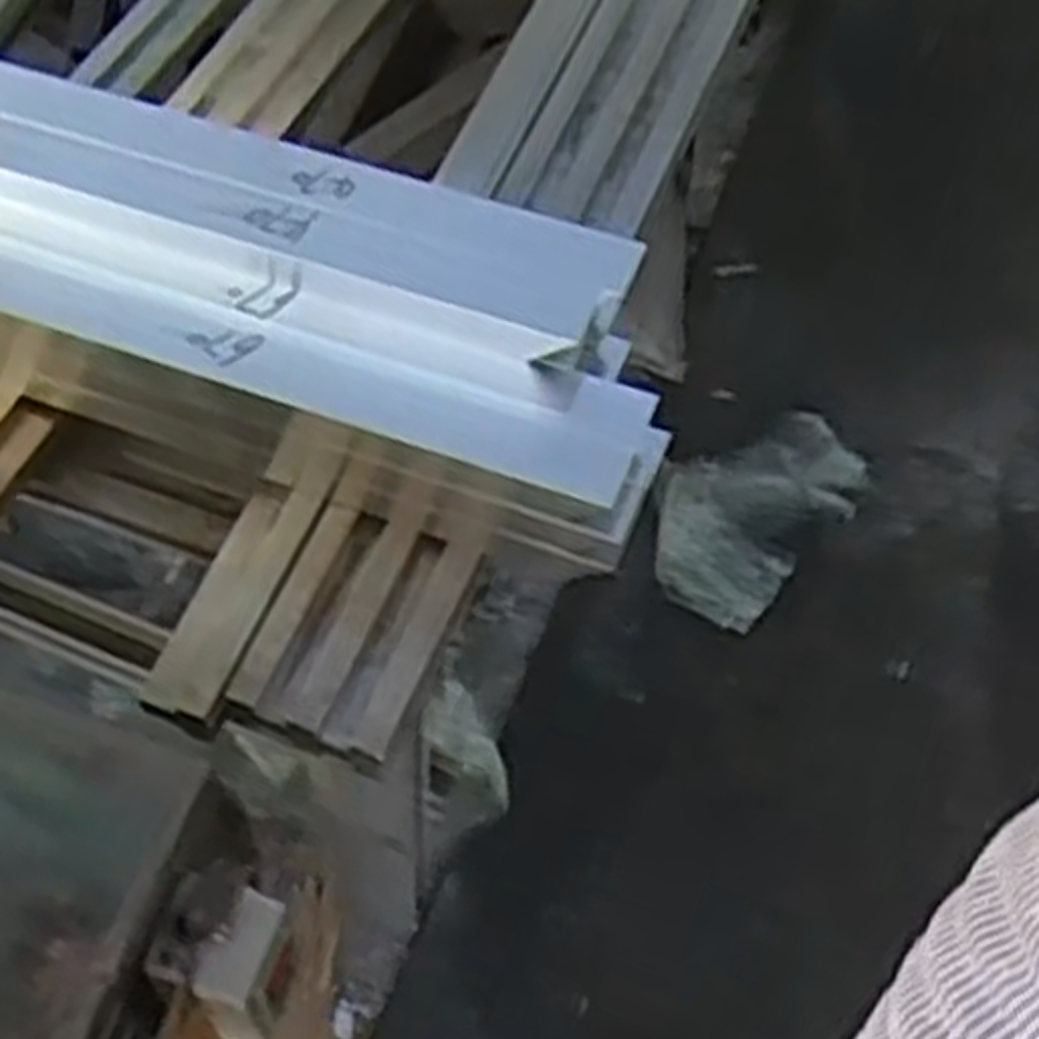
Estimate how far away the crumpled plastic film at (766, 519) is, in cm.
155.6
